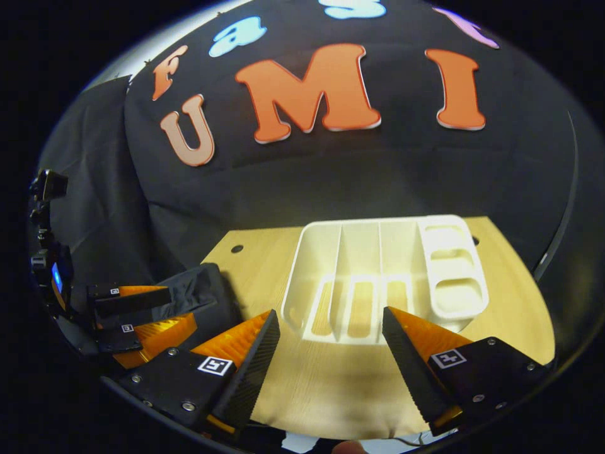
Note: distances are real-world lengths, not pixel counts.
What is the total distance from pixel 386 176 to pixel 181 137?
0.692 metres

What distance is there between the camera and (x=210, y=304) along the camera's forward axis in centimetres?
43.7

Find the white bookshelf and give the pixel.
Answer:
(387, 271)

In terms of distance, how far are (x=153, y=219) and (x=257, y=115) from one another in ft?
2.037

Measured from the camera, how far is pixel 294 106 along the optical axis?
1.373 feet

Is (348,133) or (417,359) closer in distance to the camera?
(417,359)

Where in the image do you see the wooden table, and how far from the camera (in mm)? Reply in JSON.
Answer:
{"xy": [321, 384], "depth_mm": 255}

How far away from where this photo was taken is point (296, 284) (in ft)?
1.247

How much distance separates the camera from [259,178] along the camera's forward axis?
0.611 m

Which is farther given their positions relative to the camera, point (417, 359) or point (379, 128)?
point (379, 128)

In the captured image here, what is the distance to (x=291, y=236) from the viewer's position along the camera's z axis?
0.747 metres

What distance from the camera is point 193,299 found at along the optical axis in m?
0.454

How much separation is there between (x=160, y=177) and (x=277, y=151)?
1.925 ft

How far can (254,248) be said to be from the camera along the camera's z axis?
2.411 ft

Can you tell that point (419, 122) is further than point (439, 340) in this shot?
Yes

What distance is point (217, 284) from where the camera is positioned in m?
0.500

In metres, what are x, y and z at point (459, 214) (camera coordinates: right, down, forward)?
(0.482, -0.050, 0.487)

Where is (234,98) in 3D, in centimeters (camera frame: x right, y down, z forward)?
(-20.2, -41.0, 43.8)

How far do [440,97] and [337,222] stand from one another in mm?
421
